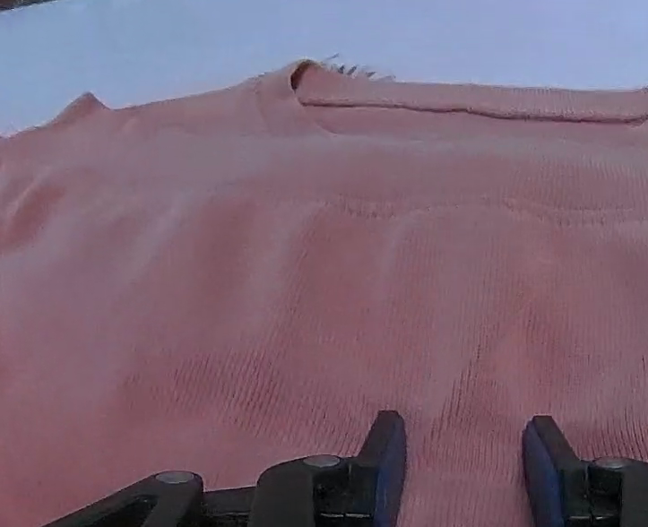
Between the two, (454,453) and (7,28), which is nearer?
(454,453)

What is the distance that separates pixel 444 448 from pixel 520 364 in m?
0.03

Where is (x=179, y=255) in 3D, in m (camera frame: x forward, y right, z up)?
(0.206, -0.046, 0.002)

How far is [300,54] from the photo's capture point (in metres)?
0.34

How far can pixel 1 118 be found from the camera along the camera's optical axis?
0.37 meters

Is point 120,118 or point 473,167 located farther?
point 120,118

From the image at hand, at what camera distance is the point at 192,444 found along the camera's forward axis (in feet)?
0.49

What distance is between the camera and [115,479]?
14.5 centimetres

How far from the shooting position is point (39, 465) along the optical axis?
0.495 feet

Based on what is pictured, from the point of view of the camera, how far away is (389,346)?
0.16m

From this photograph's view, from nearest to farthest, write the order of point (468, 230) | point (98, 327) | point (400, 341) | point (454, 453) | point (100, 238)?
point (454, 453)
point (400, 341)
point (468, 230)
point (98, 327)
point (100, 238)

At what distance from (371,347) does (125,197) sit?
136 millimetres

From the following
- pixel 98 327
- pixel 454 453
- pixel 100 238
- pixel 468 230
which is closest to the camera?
pixel 454 453

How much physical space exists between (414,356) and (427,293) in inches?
0.76

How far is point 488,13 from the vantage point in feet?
1.09

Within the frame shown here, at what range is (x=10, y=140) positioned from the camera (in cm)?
31.9

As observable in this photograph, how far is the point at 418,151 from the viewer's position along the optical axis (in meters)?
0.24

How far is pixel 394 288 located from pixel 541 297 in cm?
3.7

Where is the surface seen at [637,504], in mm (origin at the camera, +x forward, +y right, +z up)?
(77, 40, -32)

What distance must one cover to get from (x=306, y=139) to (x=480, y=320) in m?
0.13

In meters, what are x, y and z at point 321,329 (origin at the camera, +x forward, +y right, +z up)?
(0.164, -0.001, -0.016)

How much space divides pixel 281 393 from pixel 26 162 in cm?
21.0

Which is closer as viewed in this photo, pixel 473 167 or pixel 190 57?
pixel 473 167
